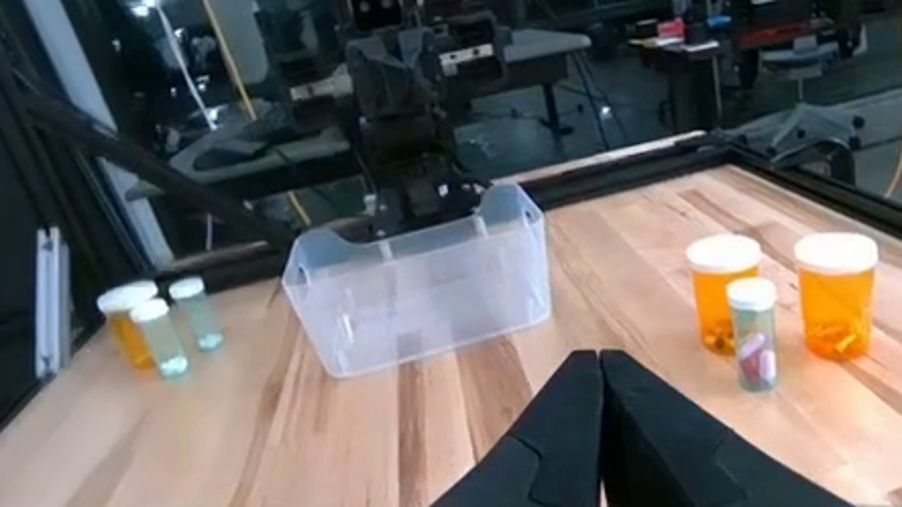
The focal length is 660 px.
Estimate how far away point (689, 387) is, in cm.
39.5
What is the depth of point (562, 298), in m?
0.537
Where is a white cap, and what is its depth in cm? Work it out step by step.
Location: (721, 253)
Edges: (687, 254), (760, 254)
Size in pixels = 760 − 687 = 73 px
Actual size ≈ 4.4 cm
Depth = focal length × actual size / size in pixels = 660 × 4.4 / 73 = 39.8 cm
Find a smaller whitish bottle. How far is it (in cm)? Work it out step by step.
Location: (754, 294)
Edges: (752, 277), (752, 389)
Size in pixels = 389 − 277 = 112 px
Actual size ≈ 6.5 cm
Depth = focal length × actual size / size in pixels = 660 × 6.5 / 112 = 38.3 cm
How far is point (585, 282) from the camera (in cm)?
55.7
